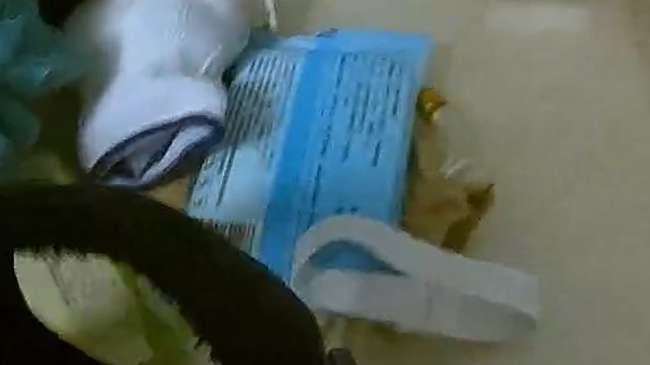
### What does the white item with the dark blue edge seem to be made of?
It seems to be made of soft fabric.

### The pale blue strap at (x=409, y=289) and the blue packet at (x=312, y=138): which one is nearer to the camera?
The pale blue strap is the nearer one.

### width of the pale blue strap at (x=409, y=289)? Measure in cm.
My estimate is 2.8 centimeters.

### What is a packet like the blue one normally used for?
A packet like that is normally used to hold and protect a product until it's opened.

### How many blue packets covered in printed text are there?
Just one

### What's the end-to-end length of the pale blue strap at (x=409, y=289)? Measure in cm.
Probably 8.0 centimeters.

